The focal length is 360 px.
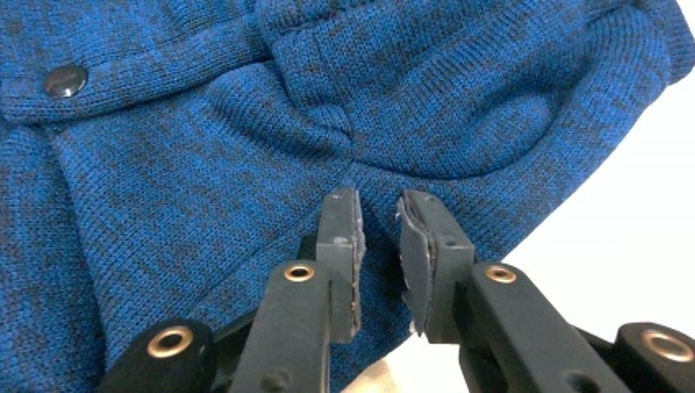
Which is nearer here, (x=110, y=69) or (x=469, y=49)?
(x=469, y=49)

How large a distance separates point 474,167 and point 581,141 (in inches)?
1.29

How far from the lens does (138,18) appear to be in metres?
0.154

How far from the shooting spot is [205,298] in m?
0.099

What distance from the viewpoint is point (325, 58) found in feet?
0.399

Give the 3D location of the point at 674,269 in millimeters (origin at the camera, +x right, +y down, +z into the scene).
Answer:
(122, 27, 132)

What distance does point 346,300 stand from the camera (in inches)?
3.08

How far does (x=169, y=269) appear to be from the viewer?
100 millimetres

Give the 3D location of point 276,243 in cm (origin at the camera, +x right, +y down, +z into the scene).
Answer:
(-2.2, 1.5, 11.2)

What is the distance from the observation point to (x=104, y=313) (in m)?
0.095

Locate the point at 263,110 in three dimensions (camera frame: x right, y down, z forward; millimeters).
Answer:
(-30, -31, 129)

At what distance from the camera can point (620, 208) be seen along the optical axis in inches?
5.47

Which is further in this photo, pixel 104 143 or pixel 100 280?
pixel 104 143

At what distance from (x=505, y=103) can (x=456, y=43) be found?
2.6 centimetres

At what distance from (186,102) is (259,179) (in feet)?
0.165

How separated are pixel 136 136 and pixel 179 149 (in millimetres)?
16

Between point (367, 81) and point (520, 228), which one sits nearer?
point (520, 228)

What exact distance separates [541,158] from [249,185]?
0.094 m

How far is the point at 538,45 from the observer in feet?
0.356

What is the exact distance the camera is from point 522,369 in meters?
0.049

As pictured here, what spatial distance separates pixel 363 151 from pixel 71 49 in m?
0.131
